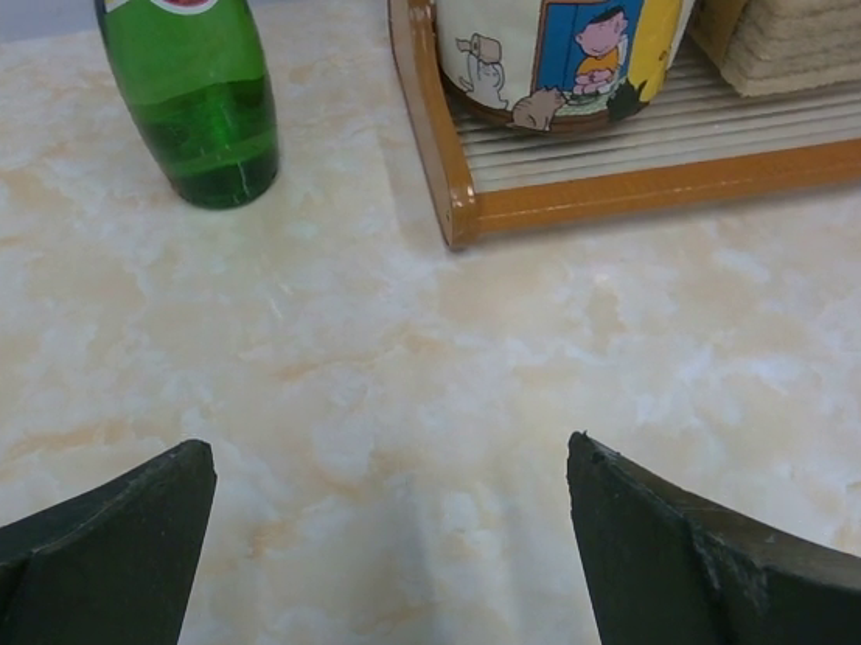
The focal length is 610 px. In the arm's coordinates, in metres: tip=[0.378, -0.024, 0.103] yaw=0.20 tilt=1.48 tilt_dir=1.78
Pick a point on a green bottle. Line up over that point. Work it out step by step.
Green bottle: pixel (196, 101)
Spot straight below the gripper: (402, 562)
Offset right in the picture ≈ -0.084 m
Offset up in the picture ≈ 0.177 m
Picture right, in the arm's axes = (cos(yaw), sin(yaw)) = (cos(0.20), sin(0.20)) = (0.980, 0.199)
Picture up, in the arm's axes = (-sin(yaw), cos(yaw)) = (-0.199, 0.980)
Move = offset right × picture right + offset up × picture up = -0.084 × (0.980, 0.199) + 0.177 × (-0.199, 0.980) = (-0.118, 0.157) m
New position = tip + move = (0.378, -0.024) + (-0.118, 0.157) = (0.260, 0.133) m
Distance to move = √((-0.118)² + 0.157²) = 0.196 m
Lined up before moving (within 0.02 m)? 0.196 ≥ 0.02, so no
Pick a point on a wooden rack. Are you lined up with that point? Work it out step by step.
Wooden rack: pixel (577, 193)
Spot straight below the gripper: (402, 562)
Offset right in the picture ≈ 0.083 m
Offset up in the picture ≈ 0.156 m
Picture right, in the arm's axes = (cos(yaw), sin(yaw)) = (cos(0.20), sin(0.20)) = (0.980, 0.199)
Picture up, in the arm's axes = (-sin(yaw), cos(yaw)) = (-0.199, 0.980)
Move = offset right × picture right + offset up × picture up = 0.083 × (0.980, 0.199) + 0.156 × (-0.199, 0.980) = (0.050, 0.169) m
New position = tip + move = (0.378, -0.024) + (0.050, 0.169) = (0.428, 0.145) m
Distance to move = √(0.050² + 0.169²) = 0.176 m
Lined up (within 0.02 m)? 0.176 ≥ 0.02, so no
